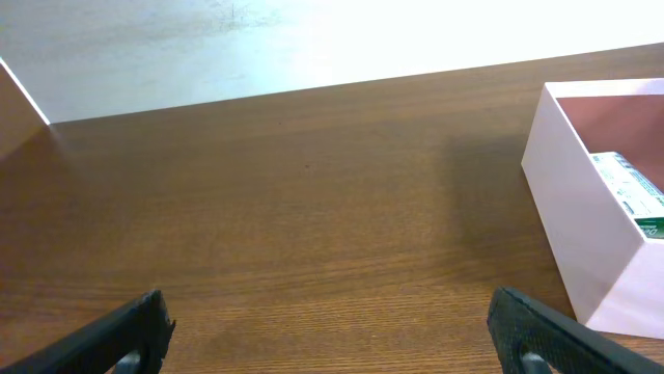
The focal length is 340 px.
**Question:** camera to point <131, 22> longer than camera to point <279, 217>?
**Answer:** Yep

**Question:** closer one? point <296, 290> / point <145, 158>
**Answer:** Point <296, 290>

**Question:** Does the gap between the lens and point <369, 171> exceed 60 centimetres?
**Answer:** Nope

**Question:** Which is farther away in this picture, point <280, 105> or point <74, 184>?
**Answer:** Point <280, 105>

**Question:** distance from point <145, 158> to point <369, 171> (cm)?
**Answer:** 33.2 centimetres

